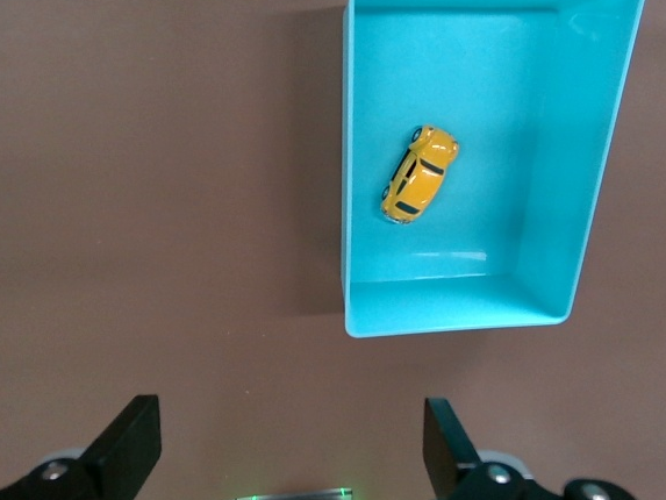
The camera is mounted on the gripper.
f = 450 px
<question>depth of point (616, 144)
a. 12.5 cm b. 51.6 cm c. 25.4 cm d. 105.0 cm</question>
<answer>b</answer>
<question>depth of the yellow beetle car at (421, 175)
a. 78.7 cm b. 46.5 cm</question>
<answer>b</answer>
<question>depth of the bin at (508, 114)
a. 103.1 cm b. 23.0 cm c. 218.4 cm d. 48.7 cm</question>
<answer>d</answer>
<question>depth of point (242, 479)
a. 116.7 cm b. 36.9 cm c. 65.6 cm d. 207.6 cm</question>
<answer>c</answer>
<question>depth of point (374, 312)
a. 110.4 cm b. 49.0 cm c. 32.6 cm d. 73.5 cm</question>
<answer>b</answer>
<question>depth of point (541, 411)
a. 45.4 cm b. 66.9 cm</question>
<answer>b</answer>
